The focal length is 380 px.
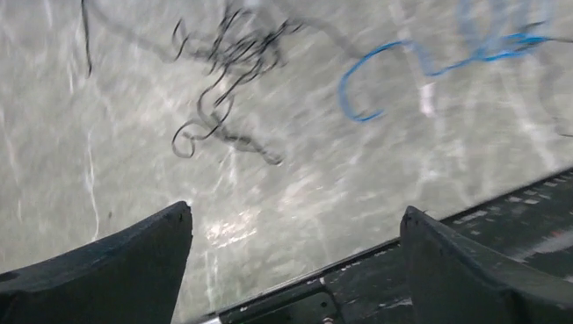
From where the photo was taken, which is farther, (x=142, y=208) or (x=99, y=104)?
(x=142, y=208)

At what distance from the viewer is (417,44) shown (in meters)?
0.33

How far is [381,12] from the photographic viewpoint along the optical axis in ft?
1.08

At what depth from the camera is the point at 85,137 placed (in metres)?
0.35

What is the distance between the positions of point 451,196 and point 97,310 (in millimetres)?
353

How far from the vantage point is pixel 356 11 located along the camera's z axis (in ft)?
1.08

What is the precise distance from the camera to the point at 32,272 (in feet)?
0.27

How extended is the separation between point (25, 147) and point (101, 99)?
0.08 metres

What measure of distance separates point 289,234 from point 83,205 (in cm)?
19.9

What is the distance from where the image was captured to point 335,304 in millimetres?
395

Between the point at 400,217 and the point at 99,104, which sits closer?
the point at 99,104

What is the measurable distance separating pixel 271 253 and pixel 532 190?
0.27 meters

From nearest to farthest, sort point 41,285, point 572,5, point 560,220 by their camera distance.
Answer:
point 41,285 < point 572,5 < point 560,220

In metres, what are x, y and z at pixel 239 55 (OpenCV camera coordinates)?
(-0.041, -0.093, 0.337)

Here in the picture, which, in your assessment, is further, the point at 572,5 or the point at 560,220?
the point at 560,220

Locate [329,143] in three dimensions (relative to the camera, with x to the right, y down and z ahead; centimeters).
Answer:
(4.1, -1.7, 35.7)

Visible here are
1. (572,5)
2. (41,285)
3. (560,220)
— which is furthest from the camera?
(560,220)

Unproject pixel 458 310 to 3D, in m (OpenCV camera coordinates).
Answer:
(0.040, 0.035, 0.085)

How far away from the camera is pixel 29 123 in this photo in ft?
1.15

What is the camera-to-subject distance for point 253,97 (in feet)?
1.14

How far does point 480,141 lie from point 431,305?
0.979ft

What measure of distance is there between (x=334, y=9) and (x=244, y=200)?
19.3 cm

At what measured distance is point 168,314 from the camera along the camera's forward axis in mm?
122
